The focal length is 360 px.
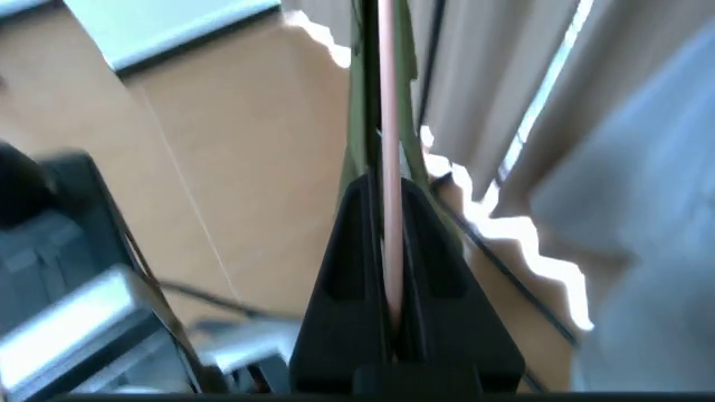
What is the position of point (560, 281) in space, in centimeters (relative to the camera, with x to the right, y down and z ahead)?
(59.8, 22.5, 106.0)

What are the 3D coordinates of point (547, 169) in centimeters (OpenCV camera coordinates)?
(48.8, -9.2, 92.1)

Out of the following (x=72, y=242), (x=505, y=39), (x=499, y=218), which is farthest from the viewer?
(x=499, y=218)

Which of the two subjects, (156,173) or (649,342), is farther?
(156,173)

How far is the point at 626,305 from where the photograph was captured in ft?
1.890

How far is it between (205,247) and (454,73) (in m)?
0.934

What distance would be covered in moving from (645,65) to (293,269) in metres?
0.959

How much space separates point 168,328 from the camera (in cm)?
37.6

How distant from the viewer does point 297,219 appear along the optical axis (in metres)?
1.220

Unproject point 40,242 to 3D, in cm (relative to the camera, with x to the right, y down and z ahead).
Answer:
(-35.4, 4.2, 40.3)

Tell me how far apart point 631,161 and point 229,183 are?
1162 mm

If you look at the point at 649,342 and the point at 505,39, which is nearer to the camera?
the point at 649,342

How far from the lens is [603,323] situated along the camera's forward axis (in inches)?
24.34

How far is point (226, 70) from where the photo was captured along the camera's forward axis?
162.4 centimetres

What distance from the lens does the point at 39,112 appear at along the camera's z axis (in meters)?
1.585

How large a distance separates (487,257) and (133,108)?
1.535 metres

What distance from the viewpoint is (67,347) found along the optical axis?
34.7 centimetres

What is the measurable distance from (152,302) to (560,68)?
0.751 metres

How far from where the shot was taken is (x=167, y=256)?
1189mm

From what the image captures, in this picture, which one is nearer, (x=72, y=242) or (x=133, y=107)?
(x=72, y=242)

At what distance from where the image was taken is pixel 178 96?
1.559 meters

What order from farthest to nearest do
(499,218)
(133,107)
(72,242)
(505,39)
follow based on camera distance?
(133,107) > (499,218) > (505,39) > (72,242)

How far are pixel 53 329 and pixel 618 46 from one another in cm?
91.1
